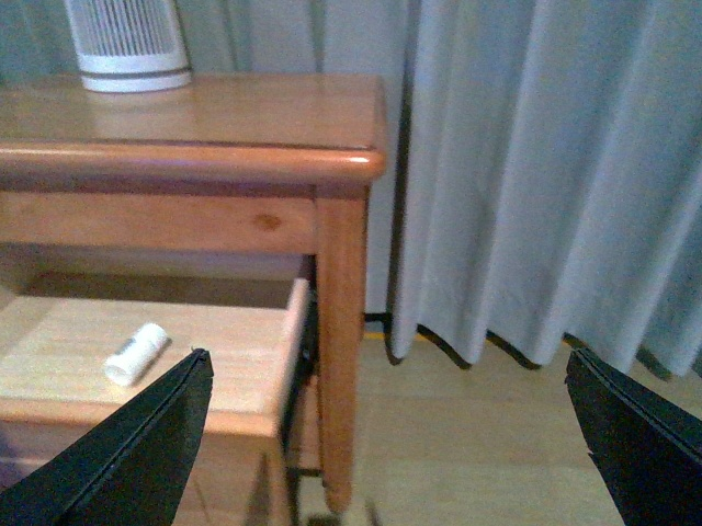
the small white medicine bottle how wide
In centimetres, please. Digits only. 3.0
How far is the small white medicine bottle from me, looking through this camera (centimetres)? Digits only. 38.2
